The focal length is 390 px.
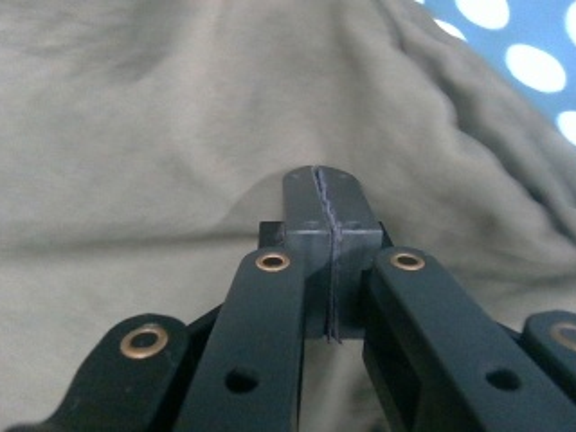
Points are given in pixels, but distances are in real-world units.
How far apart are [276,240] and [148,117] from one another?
0.248 feet

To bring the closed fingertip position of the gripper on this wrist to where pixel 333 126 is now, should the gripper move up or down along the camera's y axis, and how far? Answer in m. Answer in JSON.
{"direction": "up", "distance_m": 0.030}

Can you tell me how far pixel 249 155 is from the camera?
0.129m

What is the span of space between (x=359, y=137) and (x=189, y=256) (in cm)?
7.2

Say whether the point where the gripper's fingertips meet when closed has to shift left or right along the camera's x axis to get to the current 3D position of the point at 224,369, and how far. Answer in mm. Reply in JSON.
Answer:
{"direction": "left", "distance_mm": 19}

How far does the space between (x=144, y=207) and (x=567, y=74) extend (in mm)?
136

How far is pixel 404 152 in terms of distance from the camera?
0.110 metres

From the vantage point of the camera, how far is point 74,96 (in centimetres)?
14.0

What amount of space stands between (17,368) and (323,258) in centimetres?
14.6

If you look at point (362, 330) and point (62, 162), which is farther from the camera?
point (62, 162)

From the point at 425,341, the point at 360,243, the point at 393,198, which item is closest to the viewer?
the point at 425,341

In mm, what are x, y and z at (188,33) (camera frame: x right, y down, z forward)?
(-35, -63, 135)

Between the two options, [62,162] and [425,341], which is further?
[62,162]

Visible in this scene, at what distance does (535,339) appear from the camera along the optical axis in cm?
6.0

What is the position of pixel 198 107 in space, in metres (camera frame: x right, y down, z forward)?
(-0.031, -0.038, 0.137)

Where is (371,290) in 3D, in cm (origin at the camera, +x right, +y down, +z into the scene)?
(1.7, 1.5, 8.1)

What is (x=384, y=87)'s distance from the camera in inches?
4.31

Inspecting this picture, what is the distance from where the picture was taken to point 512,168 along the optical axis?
0.105 metres

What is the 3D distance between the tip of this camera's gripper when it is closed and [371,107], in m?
0.037

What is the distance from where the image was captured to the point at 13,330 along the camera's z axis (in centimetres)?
15.5

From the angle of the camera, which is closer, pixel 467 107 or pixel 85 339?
pixel 467 107

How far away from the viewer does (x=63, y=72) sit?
140mm

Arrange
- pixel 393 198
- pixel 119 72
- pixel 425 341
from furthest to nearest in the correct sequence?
pixel 119 72 > pixel 393 198 > pixel 425 341

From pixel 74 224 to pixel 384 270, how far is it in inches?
4.72

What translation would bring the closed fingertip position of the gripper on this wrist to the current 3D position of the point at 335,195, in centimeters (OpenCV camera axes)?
(0.3, -0.8, -0.9)

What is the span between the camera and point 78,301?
0.497 feet
